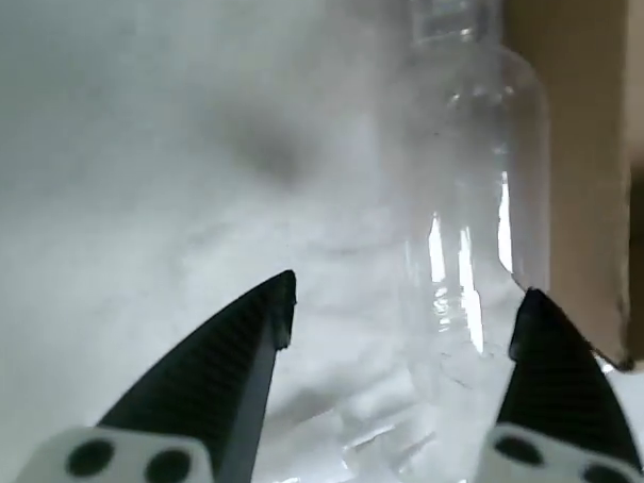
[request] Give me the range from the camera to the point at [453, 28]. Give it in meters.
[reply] 0.139 meters
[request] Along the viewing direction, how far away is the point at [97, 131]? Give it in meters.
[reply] 0.135 meters
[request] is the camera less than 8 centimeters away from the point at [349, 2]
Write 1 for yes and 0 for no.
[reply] 0
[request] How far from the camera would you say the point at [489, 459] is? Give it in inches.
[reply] 2.9 inches
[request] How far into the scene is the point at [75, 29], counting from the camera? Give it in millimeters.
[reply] 126 millimeters
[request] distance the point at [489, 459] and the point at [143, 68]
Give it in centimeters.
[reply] 12.4 centimeters
